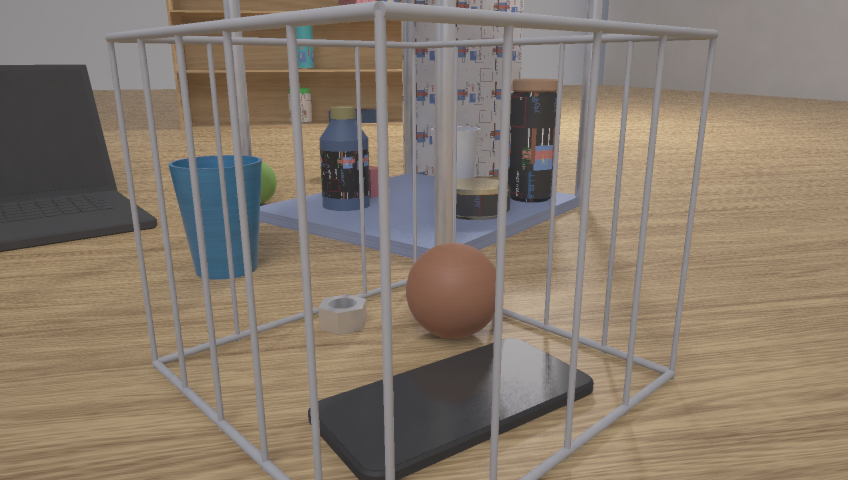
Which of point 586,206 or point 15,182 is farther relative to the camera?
point 15,182

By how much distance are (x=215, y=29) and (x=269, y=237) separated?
0.457 metres

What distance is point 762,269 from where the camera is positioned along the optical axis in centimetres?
56.4

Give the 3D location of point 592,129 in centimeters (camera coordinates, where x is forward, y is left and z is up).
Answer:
(25.0, -7.0, 4.6)

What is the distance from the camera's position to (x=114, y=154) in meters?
1.306

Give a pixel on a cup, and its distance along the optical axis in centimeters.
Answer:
(215, 211), 51.8 centimeters

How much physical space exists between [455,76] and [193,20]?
169.9 centimetres

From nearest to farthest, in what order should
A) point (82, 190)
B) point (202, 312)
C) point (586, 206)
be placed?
1. point (586, 206)
2. point (202, 312)
3. point (82, 190)

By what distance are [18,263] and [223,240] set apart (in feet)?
0.753

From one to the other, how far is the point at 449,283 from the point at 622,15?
537.1 cm

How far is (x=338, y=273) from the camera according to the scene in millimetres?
557

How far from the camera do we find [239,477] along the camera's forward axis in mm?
282

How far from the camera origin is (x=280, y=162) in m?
1.191

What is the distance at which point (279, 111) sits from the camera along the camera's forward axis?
1.995m

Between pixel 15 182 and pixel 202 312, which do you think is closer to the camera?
pixel 202 312

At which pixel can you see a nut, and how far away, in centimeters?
(342, 317), 42.8 centimeters

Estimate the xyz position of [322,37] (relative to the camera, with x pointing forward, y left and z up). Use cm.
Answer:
(195.7, 33.0, 65.9)

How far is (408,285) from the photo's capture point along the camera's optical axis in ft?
1.351

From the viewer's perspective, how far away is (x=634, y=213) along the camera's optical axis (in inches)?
30.58
